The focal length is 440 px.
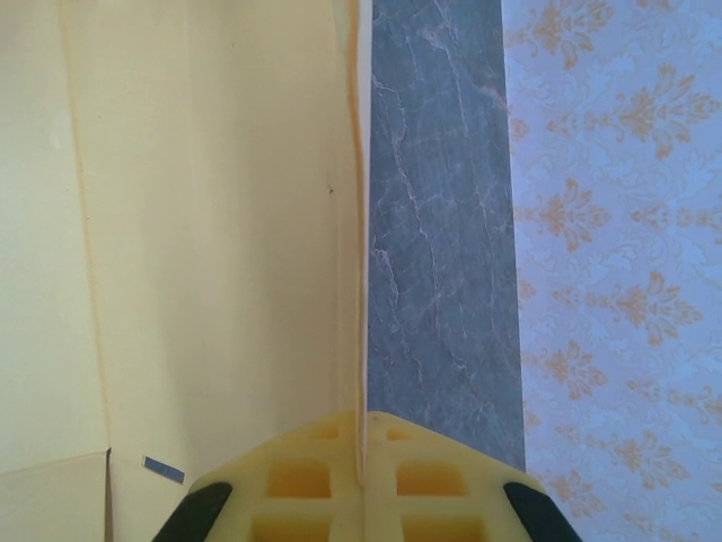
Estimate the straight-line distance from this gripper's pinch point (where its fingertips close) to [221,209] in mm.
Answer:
93

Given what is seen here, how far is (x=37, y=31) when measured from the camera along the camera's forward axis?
5.35 inches

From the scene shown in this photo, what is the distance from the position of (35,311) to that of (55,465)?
5.4cm

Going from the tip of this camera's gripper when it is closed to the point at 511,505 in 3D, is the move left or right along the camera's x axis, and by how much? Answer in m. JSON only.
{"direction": "right", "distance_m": 0.019}

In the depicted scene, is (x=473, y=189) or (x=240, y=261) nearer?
(x=240, y=261)

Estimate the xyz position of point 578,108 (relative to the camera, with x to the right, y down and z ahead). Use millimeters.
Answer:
(160, -119, 328)

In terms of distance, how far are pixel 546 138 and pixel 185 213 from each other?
30.0cm

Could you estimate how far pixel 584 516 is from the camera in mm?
440

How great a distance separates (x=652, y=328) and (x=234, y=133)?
1.125 feet

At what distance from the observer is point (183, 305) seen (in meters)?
0.155

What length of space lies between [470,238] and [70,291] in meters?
0.254

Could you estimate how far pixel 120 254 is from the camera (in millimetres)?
151

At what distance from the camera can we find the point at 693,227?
0.301m

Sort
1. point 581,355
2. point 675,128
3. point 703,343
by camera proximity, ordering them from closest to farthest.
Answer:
point 675,128 < point 703,343 < point 581,355

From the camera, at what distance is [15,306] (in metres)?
0.139

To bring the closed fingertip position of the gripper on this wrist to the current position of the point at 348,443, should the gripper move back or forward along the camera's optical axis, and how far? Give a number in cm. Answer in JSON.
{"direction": "back", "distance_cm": 1.7}

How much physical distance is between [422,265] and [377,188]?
0.065 metres

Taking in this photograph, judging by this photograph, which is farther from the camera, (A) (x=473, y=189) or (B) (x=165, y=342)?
(A) (x=473, y=189)

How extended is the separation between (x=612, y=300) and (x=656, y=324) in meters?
0.035

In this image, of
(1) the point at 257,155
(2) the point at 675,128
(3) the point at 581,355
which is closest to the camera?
(1) the point at 257,155

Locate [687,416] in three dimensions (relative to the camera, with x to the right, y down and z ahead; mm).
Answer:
(252, 116, 342)

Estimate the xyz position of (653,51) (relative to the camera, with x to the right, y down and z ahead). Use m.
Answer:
(0.189, -0.141, 0.286)

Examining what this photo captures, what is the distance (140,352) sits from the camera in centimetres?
15.7

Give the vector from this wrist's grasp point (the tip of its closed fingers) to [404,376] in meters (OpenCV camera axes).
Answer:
(0.025, 0.037, 0.199)

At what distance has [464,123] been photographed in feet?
1.002

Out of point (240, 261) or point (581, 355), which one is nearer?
point (240, 261)

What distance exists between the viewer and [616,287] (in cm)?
35.0
